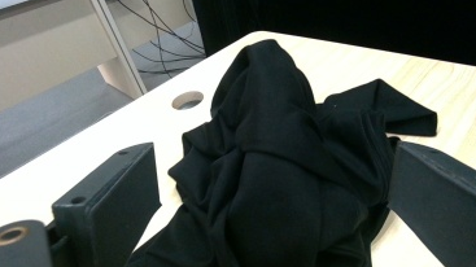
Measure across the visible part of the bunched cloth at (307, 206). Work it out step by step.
Actual size ≈ 17.7 cm
Edge pixels: (183, 159), (376, 233)
Size in the image = √((376 − 183)² + (233 − 159)²) = 207 px
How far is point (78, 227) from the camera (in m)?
0.062
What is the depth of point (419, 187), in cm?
8.3
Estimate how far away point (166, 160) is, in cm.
32.9
